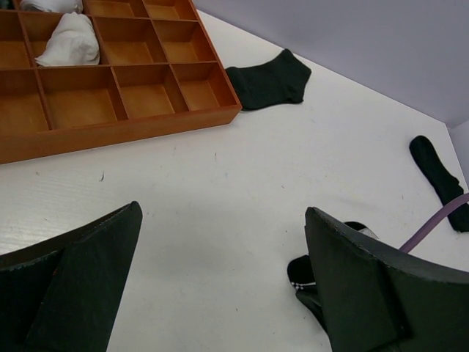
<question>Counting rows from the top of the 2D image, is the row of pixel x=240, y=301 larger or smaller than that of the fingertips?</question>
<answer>larger</answer>
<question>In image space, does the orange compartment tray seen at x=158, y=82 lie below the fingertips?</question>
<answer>no</answer>
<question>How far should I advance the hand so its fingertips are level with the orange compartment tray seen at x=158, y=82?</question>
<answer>31.5 cm</answer>
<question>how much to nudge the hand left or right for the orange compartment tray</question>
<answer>left by 11.5 cm</answer>
